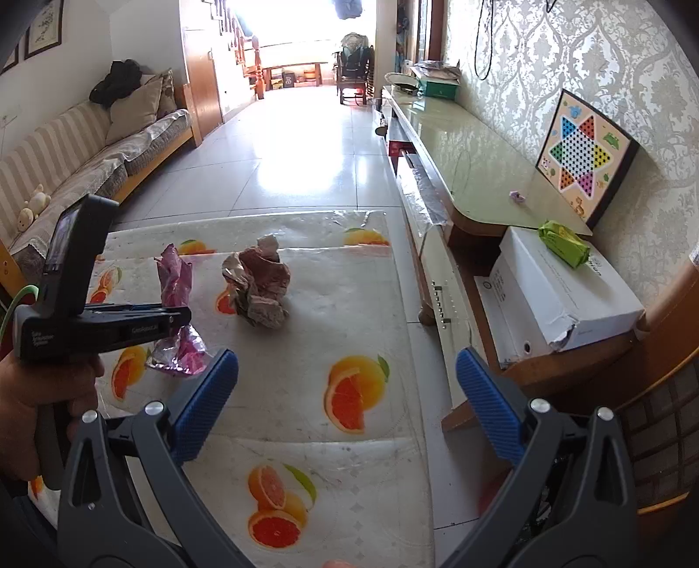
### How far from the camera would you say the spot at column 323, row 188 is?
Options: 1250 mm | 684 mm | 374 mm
1250 mm

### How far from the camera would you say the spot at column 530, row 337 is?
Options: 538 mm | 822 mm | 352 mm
352 mm

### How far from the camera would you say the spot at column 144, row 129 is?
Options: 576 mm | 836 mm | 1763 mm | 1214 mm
1214 mm

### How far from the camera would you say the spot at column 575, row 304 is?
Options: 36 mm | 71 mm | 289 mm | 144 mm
289 mm

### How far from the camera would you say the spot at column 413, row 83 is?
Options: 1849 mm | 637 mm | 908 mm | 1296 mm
1296 mm

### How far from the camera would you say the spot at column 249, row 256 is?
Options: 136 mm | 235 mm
235 mm

